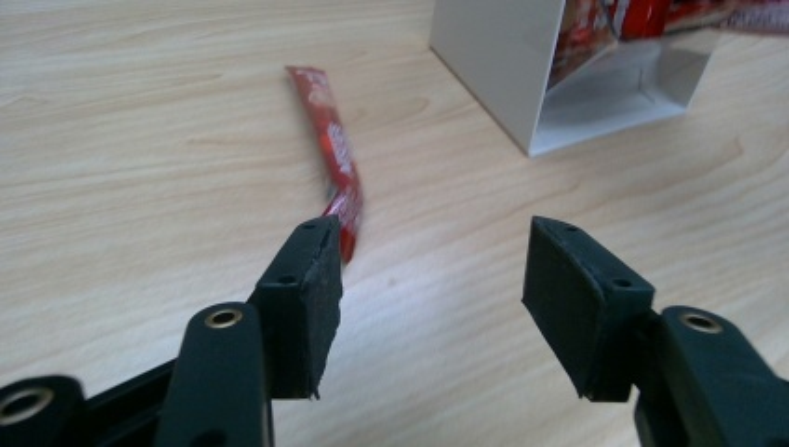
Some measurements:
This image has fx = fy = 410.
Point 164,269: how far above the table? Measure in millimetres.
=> Its height is 0 mm.
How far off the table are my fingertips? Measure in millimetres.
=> The drop is 61 mm.
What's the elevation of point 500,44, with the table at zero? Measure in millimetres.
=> It's 42 mm up.
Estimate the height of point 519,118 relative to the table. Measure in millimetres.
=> It's 15 mm up.
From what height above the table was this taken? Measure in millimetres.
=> The camera is at 155 mm.
